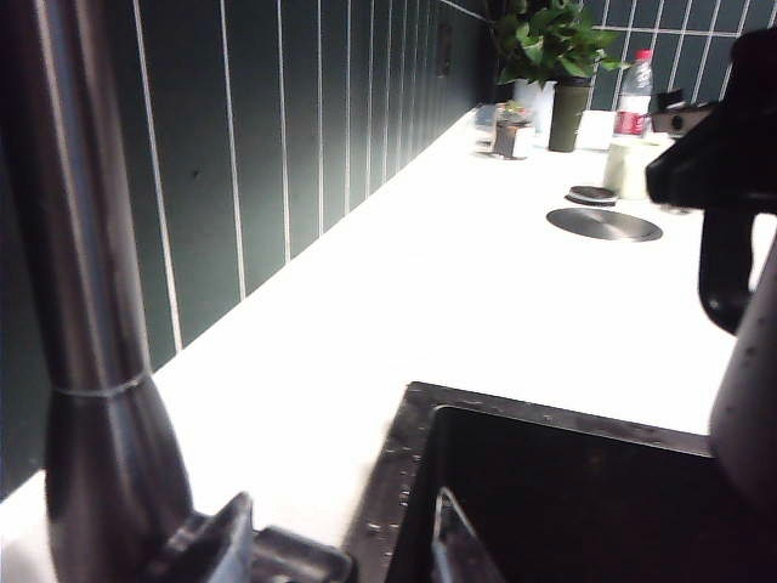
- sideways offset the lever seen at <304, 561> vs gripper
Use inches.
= left 0.8
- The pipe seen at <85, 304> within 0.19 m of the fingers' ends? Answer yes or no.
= yes
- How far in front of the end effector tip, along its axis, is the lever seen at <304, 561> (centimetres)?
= 4.1
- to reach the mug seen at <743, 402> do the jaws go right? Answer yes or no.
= yes
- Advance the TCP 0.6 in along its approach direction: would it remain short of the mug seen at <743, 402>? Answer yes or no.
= yes
